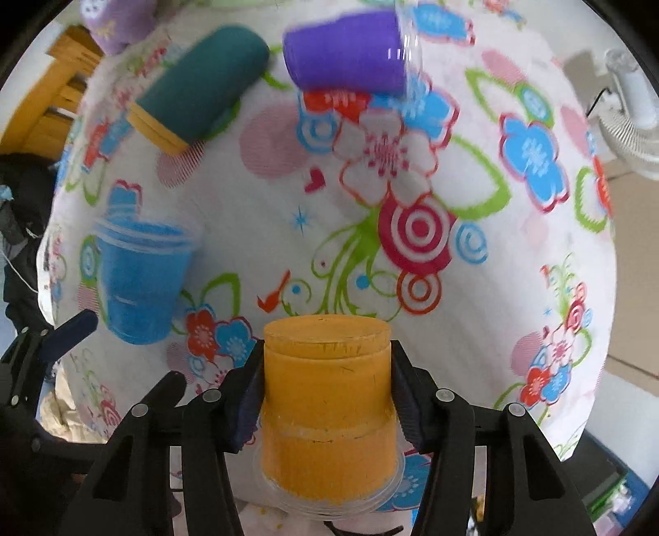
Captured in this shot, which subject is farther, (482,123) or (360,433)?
(482,123)

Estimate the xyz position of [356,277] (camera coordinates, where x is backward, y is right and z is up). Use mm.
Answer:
(-157, 18, 3)

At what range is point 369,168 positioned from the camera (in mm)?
152

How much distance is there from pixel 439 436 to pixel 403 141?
167 millimetres

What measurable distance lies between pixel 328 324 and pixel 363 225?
7.4cm

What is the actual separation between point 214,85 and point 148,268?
13.1 centimetres

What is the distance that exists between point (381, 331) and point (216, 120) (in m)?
0.194

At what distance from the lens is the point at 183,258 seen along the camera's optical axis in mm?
139

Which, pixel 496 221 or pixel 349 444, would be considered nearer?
pixel 349 444

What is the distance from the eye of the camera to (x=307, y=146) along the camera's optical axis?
15.5 cm

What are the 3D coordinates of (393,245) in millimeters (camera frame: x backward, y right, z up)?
(-154, 41, 23)

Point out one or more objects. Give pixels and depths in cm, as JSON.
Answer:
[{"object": "orange cup", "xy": [328, 408], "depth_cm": 8.0}]

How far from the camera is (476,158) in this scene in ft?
0.468

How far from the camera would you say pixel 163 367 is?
0.180 meters

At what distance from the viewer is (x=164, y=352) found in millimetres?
179

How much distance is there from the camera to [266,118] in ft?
0.516

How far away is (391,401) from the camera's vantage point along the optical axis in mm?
95
